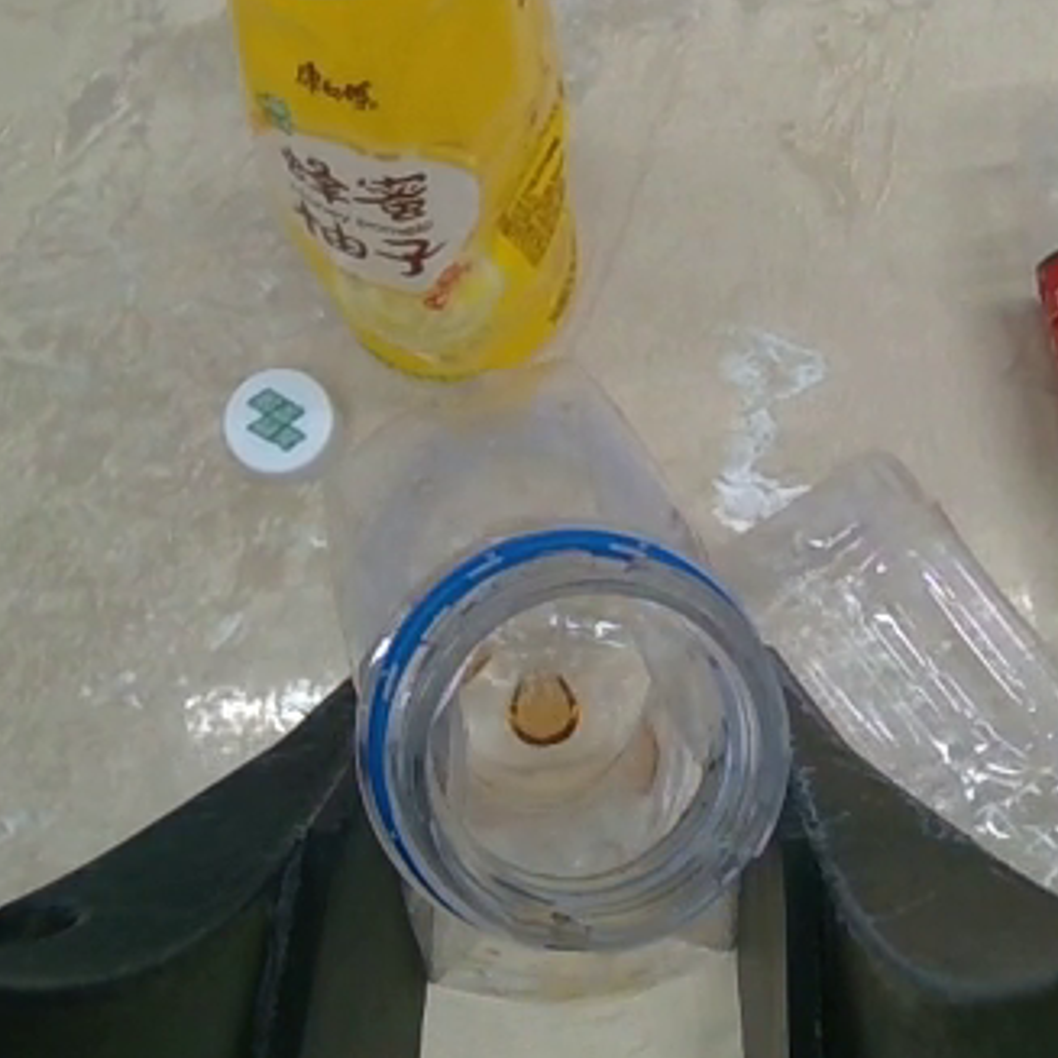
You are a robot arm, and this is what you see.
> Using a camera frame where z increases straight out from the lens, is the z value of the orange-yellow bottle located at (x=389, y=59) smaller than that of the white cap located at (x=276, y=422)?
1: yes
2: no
1
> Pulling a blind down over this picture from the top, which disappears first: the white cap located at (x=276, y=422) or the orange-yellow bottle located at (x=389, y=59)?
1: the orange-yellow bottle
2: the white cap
1
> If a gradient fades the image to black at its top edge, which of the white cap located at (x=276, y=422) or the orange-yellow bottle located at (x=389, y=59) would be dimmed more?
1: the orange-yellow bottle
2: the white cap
1
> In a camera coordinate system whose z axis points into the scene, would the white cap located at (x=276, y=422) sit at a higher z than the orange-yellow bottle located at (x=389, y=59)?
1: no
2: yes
2
